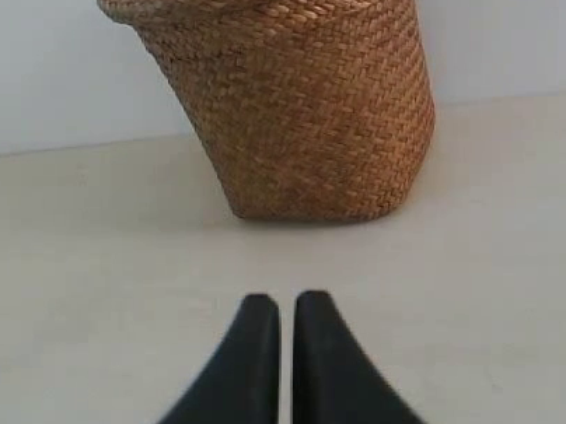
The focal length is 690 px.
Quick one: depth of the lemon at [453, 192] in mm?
Not in view

Along the viewing direction, how far away is the surface at [449, 358] in mm?
425 mm

At which pixel can you see the basket, and how far away, in mm?
[290, 62], 479 mm

